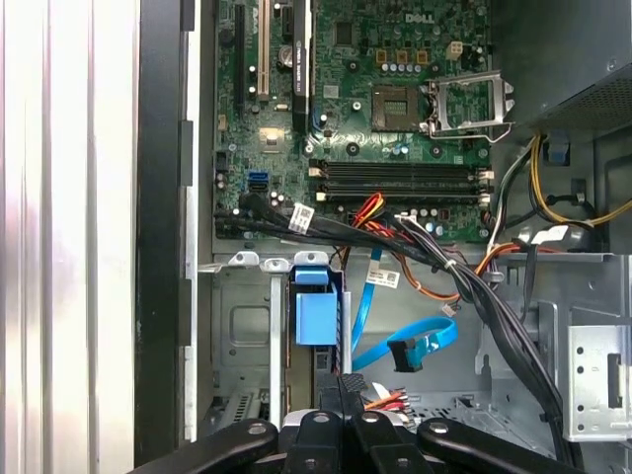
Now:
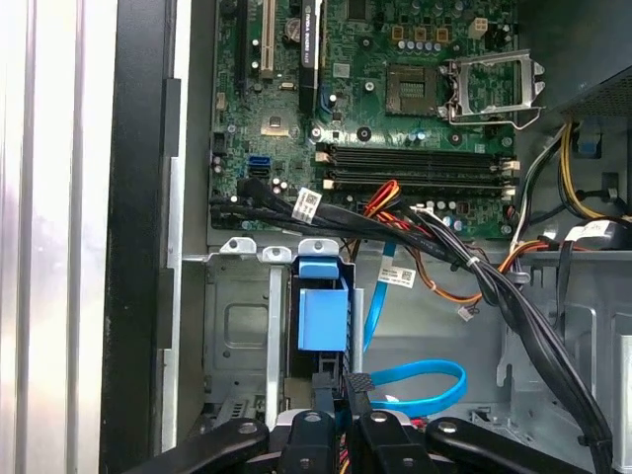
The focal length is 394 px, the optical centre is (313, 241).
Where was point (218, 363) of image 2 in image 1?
[225, 360]
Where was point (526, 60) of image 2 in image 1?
[498, 80]
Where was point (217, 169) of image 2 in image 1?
[220, 185]
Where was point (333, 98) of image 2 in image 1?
[323, 117]
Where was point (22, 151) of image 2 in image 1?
[41, 171]
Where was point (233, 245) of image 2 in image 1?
[239, 258]
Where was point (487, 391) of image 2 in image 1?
[469, 379]
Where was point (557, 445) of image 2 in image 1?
[530, 426]
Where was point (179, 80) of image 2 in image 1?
[191, 122]
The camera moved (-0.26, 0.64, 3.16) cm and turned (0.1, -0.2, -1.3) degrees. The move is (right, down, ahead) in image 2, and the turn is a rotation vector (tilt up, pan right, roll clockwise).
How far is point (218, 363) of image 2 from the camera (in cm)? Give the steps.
Match in image 1: (225, 360)
Lens distortion: small
Without the rotation = (225, 360) rotated by (-0.1, 0.2, 1.3) degrees = (224, 359)
Shift in x = 224 − 218 = 6 px, too small to triangulate
Estimated depth ≈ 31.5 cm
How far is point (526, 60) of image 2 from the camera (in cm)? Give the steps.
Match in image 1: (498, 80)
Lens distortion: small
Without the rotation = (498, 80) rotated by (-0.1, 0.2, 1.3) degrees = (503, 85)
Shift in y = 85 − 60 = 25 px
Pixels from centre = 85 − 241 = -156 px
Depth = (focal length × move down − pixels from centre × move ahead) ÷ shift = (394 × 0.64 − (-156) × 3.16) ÷ 25 = (252.16 − (-492.96)) ÷ 25 = 745.12 ÷ 25 = 29.8 cm
